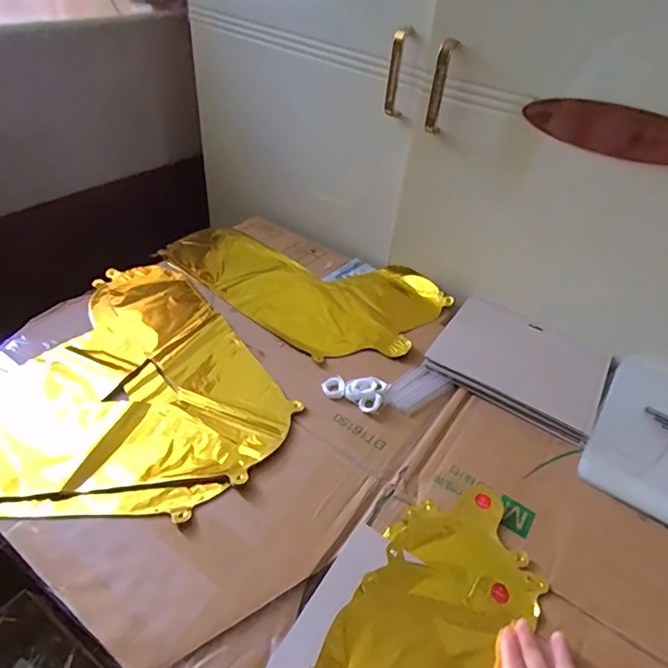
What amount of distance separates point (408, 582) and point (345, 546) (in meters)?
0.061

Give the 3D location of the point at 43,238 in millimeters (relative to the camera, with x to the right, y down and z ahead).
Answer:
(-585, -193, 981)

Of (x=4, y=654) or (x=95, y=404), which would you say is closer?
(x=95, y=404)

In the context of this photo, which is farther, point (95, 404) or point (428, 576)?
point (95, 404)

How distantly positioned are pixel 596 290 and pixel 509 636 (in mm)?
462

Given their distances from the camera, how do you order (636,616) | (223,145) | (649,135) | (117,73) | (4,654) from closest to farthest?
(636,616) < (649,135) < (4,654) < (117,73) < (223,145)

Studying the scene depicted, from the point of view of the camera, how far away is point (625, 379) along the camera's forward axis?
63.9 cm

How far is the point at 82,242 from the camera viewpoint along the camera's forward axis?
41.20 inches

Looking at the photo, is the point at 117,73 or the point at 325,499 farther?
the point at 117,73

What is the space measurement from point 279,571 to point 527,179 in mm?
558

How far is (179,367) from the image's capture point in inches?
22.31

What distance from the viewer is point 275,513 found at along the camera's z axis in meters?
0.447

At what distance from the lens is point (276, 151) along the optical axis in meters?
1.148

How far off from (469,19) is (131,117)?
29.39 inches

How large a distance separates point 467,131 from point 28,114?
70.3 cm

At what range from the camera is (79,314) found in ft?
2.129

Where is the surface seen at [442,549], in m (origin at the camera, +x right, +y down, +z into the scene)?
(0.096, 0.191, 0.431)

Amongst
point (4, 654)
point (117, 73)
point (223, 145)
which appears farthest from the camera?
point (223, 145)

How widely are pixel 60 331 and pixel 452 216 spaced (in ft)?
1.827

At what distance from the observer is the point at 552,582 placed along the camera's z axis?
1.390 feet

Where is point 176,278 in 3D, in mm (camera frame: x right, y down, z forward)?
(-230, -81, 714)

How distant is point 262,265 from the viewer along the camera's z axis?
0.754 metres

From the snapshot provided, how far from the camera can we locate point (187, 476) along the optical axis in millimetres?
467
